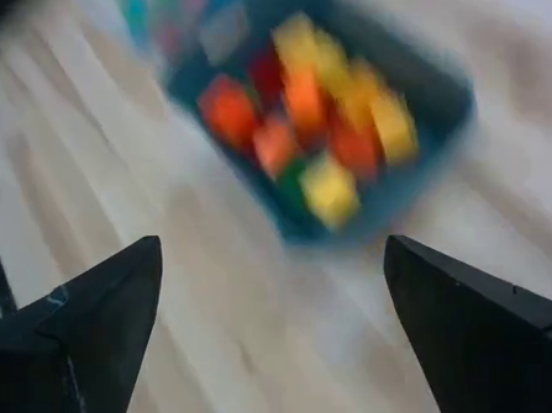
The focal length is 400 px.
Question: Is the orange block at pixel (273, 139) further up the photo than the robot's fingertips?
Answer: Yes.

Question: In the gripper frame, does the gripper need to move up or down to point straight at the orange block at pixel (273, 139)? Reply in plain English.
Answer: For pointing at the orange block at pixel (273, 139), the required vertical shift in the gripper's frame is down.

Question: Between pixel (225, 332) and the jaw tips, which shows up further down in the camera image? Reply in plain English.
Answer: Pixel (225, 332) is further down in the camera image.

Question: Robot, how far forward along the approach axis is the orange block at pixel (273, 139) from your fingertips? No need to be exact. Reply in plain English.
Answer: The fingertips would draw level with the orange block at pixel (273, 139) after a forward move of 21 cm.

